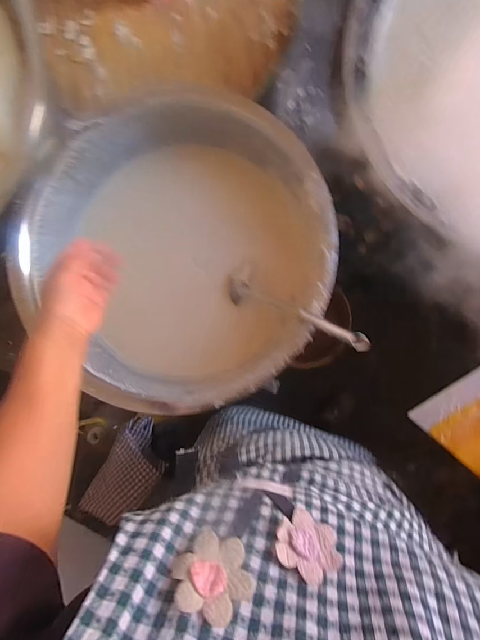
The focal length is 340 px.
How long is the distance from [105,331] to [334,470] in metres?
0.583

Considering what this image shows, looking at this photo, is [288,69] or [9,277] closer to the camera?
[9,277]

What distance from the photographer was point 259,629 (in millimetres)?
164

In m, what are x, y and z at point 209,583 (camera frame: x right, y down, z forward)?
(-0.015, 0.133, 0.173)

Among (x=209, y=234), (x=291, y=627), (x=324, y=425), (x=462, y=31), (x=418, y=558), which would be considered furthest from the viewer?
(x=324, y=425)

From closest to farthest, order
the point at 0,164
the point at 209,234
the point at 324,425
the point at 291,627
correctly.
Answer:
the point at 291,627 → the point at 0,164 → the point at 209,234 → the point at 324,425

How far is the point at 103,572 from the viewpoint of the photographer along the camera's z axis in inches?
6.45

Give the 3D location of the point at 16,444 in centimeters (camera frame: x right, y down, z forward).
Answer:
(-20.0, 11.1, 30.5)

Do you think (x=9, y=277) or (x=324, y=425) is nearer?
(x=9, y=277)

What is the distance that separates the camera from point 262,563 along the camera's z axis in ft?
0.630

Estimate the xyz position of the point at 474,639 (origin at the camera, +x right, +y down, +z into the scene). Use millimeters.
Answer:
(121, 164, 177)

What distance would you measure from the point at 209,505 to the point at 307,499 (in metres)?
0.069

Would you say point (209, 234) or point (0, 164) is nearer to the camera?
point (0, 164)

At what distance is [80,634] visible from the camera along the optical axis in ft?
0.458

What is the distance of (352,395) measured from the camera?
1152 mm

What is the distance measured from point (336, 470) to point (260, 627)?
0.591 feet

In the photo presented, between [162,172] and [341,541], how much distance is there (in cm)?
71.4

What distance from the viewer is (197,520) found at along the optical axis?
0.215 metres

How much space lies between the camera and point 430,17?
521mm

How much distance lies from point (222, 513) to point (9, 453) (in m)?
0.207

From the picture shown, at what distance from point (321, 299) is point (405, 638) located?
0.442 metres

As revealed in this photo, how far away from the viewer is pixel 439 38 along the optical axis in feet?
1.722

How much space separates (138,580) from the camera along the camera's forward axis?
0.167m
